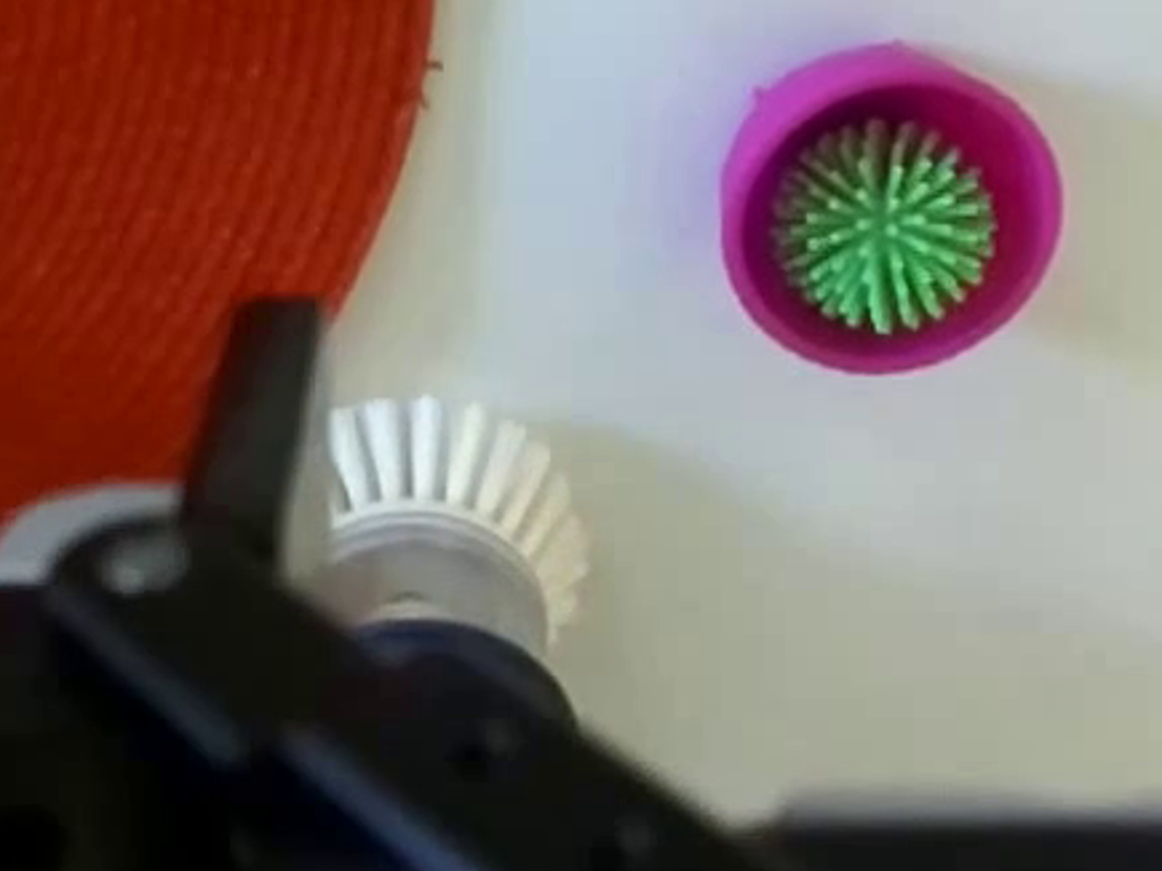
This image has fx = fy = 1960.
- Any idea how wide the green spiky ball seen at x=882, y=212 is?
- 3.9 centimetres
